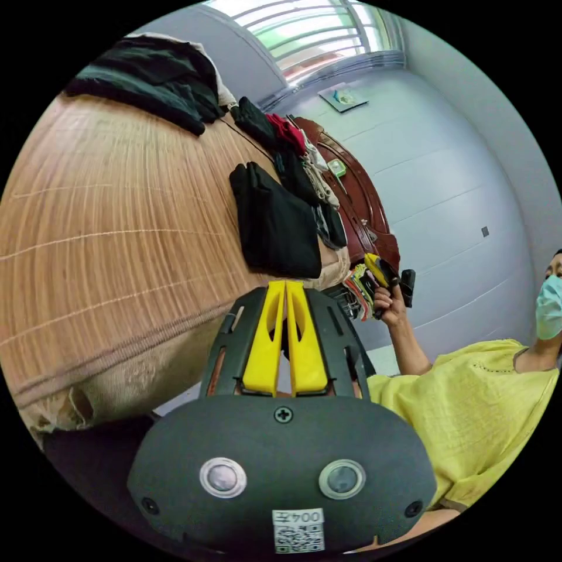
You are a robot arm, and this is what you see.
Depth reading at the surface at column 230, row 209?
Answer: ~11 in
From the camera's viewpoint, is the surface at column 302, row 387 closer in than the surface at column 221, row 201? Yes or no?
Answer: Yes
Distance from the surface at column 165, row 227 to the surface at column 213, row 211?
Answer: ~4 in
